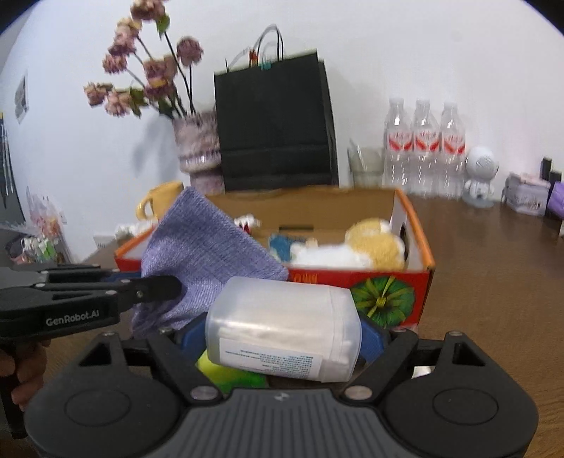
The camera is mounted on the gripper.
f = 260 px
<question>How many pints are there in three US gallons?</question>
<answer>There are 24 pints in three US gallons.</answer>
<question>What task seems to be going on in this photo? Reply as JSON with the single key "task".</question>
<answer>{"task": "moving an item to or from an open box on a table"}</answer>
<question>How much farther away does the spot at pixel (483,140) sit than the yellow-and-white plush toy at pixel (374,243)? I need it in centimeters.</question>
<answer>19.8</answer>
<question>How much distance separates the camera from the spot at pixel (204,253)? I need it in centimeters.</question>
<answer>18.6</answer>
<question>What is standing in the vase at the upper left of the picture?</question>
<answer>It is a bunch of dusty pink flowers.</answer>
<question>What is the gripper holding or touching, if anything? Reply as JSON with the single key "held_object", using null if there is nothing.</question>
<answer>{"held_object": "white rounded object with a printed label"}</answer>
